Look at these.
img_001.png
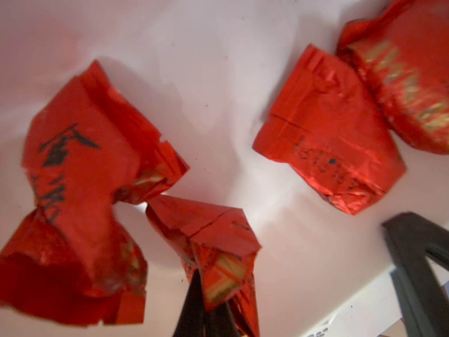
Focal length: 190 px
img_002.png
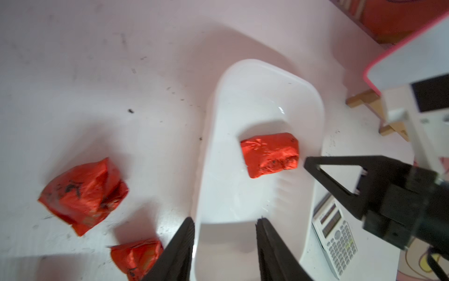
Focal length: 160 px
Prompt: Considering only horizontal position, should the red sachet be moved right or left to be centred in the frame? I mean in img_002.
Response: Right

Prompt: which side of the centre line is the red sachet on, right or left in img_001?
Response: Right

